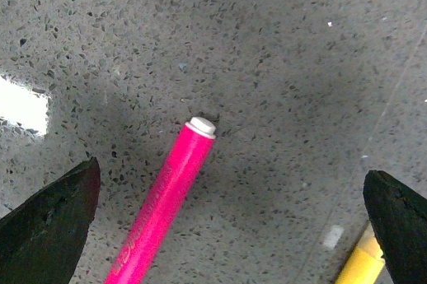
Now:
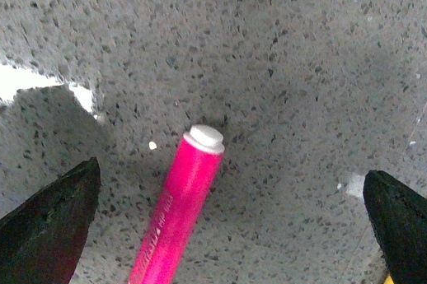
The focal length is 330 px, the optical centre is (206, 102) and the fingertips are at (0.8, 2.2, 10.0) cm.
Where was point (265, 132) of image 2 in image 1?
[247, 131]
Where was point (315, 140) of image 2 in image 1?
[286, 143]
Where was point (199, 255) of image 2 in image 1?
[185, 229]
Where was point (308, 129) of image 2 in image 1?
[282, 134]
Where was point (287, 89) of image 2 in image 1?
[267, 99]
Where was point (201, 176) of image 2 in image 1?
[195, 155]
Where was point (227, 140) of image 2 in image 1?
[218, 133]
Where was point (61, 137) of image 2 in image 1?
[92, 114]
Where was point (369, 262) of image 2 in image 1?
[326, 257]
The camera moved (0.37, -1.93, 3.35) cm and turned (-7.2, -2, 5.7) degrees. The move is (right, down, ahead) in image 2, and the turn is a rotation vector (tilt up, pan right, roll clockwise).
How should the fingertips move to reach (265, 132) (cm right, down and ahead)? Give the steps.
Same point in image 1: (247, 131)
Lens distortion: small
Without the rotation = (247, 131) rotated by (7.2, 2, -5.7) degrees = (259, 85)
Parallax in y = 85 − 132 = -47 px
Pixels from centre = 85 − 102 = -17 px
Depth = (focal length × move down − pixels from centre × move ahead) / parallax = (330 × (-1.93) − (-17) × 3.35) / (-47) = (-636.9 − (-56.95)) / (-47) = -579.95 / (-47) = 12.3 cm
Right of the camera = (x − centre x) × depth / focal length = (265 − 206) × 12.3 / 330 = 2.2 cm
Down from the camera = (y − centre y) × depth / focal length = (132 − 102) × 12.3 / 330 = 1.1 cm
Offset = (right, down, depth) − fingertips = (2.2, 1.1, 12.3) − (0.8, 2.2, 10.0) = (1.4, -1.1, 2.3) cm
Between the fingers? no
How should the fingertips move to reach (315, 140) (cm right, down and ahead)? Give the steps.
Same point in image 1: (286, 143)
Lens distortion: small
Without the rotation = (286, 143) rotated by (7.2, 2, -5.7) degrees = (299, 93)
Parallax in y = 93 − 140 = -47 px
Pixels from centre = 93 − 102 = -9 px
Depth = (focal length × move down − pixels from centre × move ahead) / parallax = (330 × (-1.93) − (-9) × 3.35) / (-47) = (-636.9 − (-30.15)) / (-47) = -606.75 / (-47) = 12.9 cm
Right of the camera = (x − centre x) × depth / focal length = (315 − 206) × 12.9 / 330 = 4.3 cm
Down from the camera = (y − centre y) × depth / focal length = (140 − 102) × 12.9 / 330 = 1.5 cm
Offset = (right, down, depth) − fingertips = (4.3, 1.5, 12.9) − (0.8, 2.2, 10.0) = (3.5, -0.7, 2.9) cm
Between the fingers? no
